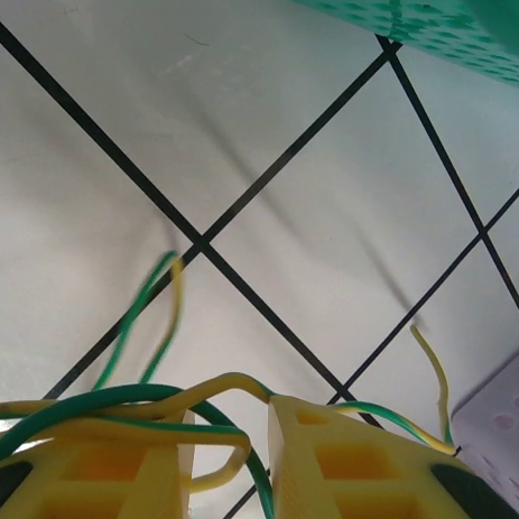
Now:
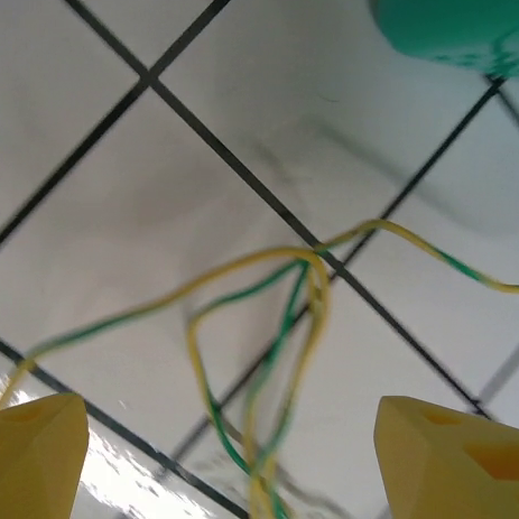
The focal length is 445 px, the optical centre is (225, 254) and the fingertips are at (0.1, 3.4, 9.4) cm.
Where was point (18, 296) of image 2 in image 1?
out of view
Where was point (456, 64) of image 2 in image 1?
[345, 16]
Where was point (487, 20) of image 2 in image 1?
out of view
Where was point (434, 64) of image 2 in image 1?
[321, 13]
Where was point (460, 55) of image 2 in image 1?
[343, 5]
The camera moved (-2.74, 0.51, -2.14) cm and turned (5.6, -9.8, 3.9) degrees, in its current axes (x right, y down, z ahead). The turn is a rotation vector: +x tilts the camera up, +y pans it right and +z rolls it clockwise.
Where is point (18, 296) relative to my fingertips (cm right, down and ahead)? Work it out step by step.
In image 1: out of view, so can't triangulate
Depth ≈ 14.7 cm
Right of the camera = (x - centre x) · depth / focal length = (18 - 225) · 14.7 / 445 = -6.8 cm
Down from the camera = (y - centre y) · depth / focal length = (296 - 254) · 14.7 / 445 = 1.4 cm
From the fingertips = (right, down, depth) - fingertips = (-6.8, 1.4, 14.7) - (0.1, 3.4, 9.4) = (-6.9, -2.0, 5.3) cm
Between the fingers? no
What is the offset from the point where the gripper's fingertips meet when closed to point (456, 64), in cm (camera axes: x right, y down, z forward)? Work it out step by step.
In image 1: (345, 16)
Lens distortion: small
Without the rotation = (345, 16) rotated by (-5.6, 9.8, -3.9) degrees = (408, 47)
Disparity in x = 408 - 456 = -48 px
Pixels from centre = 408 - 225 = 183 px
Depth = (focal length · move right - pixels from centre · move ahead) / disparity = (445 · (-2.74) - 183 · (-2.14)) / (-48) = (-1219.3 - (-391.62)) / (-48) = -827.68 / (-48) = 17.2 cm
Right of the camera ≈ 9.1 cm
Down from the camera ≈ -7.4 cm
From the fingertips = (right, down, depth) - fingertips = (9.1, -7.4, 17.2) - (0.1, 3.4, 9.4) = (9.0, -10.8, 7.8) cm
Between the fingers? no
